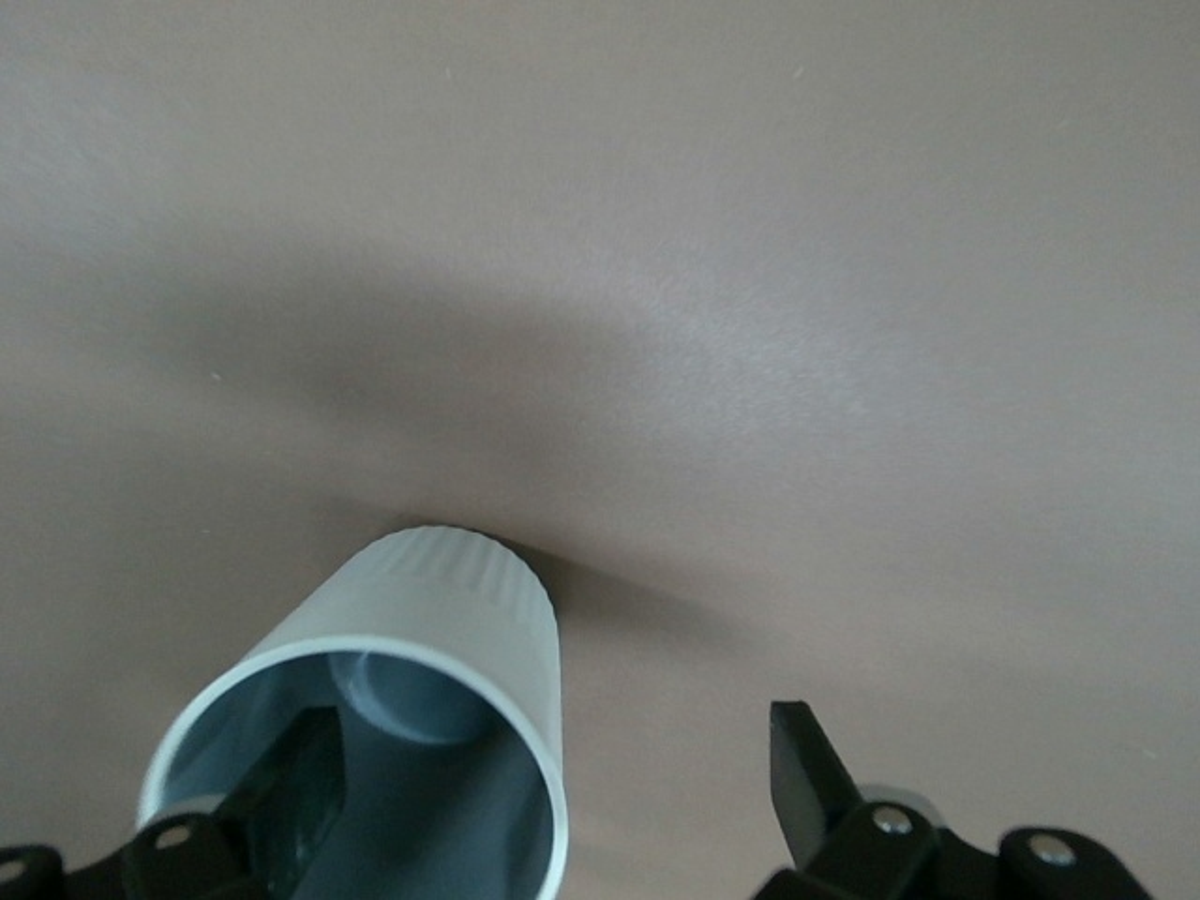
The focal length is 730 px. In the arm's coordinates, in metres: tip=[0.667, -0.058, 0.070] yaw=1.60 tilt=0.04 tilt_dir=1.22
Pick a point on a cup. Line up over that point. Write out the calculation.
Cup: pixel (385, 724)
Where the gripper would land: (557, 717)
Offset right in the picture ≈ -0.055 m
Offset up in the picture ≈ -0.031 m
Picture right, in the arm's axes = (cos(yaw), sin(yaw)) = (cos(1.60), sin(1.60)) = (-0.029, 1.000)
Picture up, in the arm's axes = (-sin(yaw), cos(yaw)) = (-1.000, -0.029)
Move = offset right × picture right + offset up × picture up = -0.055 × (-0.029, 1.000) + (-0.031) × (-1.000, -0.029) = (0.033, -0.054) m
Target = tip + move = (0.667, -0.058) + (0.033, -0.054) = (0.700, -0.112) m
Length of the move = √(0.033² + (-0.054)²) = 0.063 m
Already lined up (within 0.02 m)? 0.063 ≥ 0.02, so no
